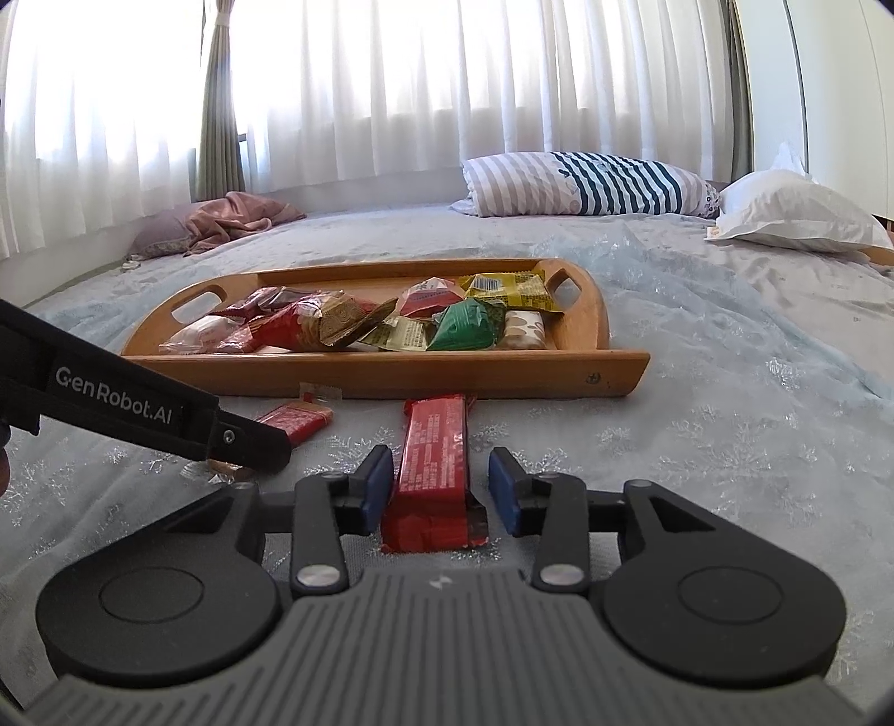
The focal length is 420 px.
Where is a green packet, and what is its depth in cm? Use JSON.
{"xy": [470, 324], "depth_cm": 23.3}
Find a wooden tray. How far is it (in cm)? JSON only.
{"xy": [579, 366], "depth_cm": 20.3}
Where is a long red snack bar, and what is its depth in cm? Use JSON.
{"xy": [433, 512], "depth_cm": 11.6}
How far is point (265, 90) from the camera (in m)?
1.421
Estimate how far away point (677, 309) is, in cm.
31.2
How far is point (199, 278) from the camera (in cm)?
60.0
